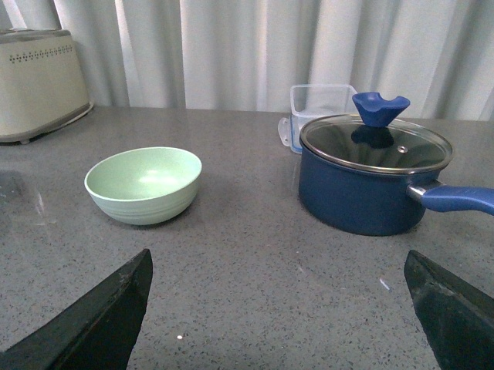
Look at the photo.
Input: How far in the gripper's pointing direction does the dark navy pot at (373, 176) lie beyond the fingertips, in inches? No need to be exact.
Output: 8 in
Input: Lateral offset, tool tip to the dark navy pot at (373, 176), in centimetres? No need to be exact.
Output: Right by 12 cm
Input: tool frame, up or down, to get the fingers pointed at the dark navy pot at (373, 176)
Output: Down
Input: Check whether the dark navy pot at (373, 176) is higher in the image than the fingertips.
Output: Yes
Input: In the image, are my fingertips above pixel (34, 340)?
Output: Yes
